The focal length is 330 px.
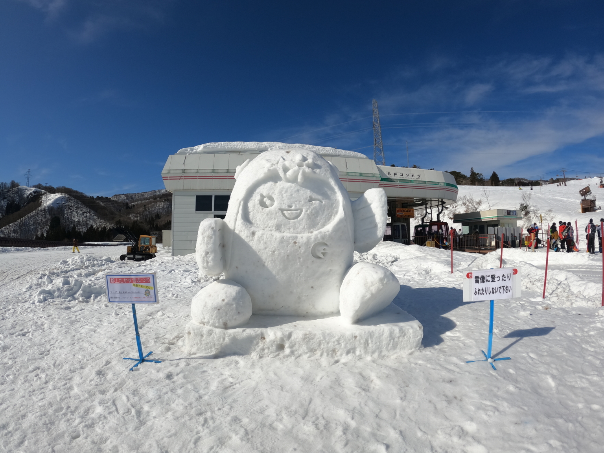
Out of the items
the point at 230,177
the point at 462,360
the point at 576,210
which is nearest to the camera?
the point at 462,360

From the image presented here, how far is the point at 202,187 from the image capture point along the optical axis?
44.0 ft

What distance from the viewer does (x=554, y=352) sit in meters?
3.17

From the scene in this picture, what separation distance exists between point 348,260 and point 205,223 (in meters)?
1.54

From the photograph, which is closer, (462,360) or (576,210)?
(462,360)

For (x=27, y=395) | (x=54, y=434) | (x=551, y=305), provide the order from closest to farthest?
(x=54, y=434) < (x=27, y=395) < (x=551, y=305)

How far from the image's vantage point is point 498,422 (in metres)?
2.13

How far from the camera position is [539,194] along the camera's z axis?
1650 inches

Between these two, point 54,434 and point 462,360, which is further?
point 462,360

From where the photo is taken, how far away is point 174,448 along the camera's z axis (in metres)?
1.93

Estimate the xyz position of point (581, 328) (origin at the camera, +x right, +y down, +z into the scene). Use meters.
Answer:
(3.31, 1.21, 3.87)

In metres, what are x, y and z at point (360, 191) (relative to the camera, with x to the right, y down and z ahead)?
(2.67, -1.60, 15.02)

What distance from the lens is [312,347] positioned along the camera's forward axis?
10.0 ft

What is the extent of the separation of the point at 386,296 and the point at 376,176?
40.9ft

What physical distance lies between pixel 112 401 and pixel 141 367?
1.71 ft

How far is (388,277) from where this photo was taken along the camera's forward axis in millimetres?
3119

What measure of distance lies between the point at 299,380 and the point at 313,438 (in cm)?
66

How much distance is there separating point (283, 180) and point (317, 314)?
1487mm

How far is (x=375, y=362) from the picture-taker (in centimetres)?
297

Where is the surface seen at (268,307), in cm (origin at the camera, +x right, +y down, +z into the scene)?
(-36, 86, 349)

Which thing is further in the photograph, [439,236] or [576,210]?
[576,210]

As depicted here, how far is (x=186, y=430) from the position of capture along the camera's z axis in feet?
6.84

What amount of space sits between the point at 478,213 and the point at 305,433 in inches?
951
